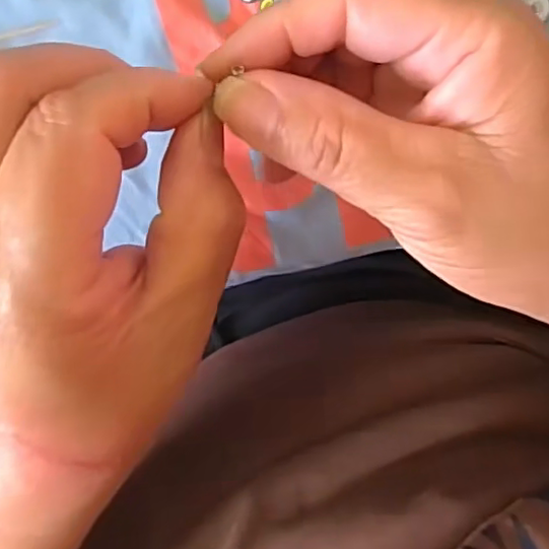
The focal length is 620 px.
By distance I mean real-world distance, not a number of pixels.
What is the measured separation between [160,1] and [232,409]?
174 millimetres

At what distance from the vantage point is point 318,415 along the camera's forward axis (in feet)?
0.90

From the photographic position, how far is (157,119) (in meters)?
0.14

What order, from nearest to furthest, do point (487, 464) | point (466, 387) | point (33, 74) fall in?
point (33, 74) < point (487, 464) < point (466, 387)

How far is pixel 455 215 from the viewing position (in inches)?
5.55

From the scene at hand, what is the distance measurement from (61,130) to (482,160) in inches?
3.64

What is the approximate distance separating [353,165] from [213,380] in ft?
0.59

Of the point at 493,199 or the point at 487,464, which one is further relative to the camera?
the point at 487,464

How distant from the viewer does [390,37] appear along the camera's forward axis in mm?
136

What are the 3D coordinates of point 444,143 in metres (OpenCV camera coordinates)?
(0.040, -0.031, 0.139)

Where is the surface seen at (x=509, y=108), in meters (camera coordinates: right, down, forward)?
(0.054, -0.039, 0.136)

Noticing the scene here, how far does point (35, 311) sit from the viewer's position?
0.415 feet

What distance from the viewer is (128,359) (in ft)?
0.49

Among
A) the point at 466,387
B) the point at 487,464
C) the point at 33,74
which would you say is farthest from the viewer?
the point at 466,387

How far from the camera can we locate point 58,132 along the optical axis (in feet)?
0.41

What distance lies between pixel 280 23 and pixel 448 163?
52 millimetres

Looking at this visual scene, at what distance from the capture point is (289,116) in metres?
0.14

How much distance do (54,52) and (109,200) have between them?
0.120 ft

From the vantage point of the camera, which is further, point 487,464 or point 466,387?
point 466,387

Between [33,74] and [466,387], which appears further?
[466,387]

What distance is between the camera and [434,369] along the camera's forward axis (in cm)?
29.2

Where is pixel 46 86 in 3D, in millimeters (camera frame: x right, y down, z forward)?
(-50, -42, 131)

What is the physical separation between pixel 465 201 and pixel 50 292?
91 mm
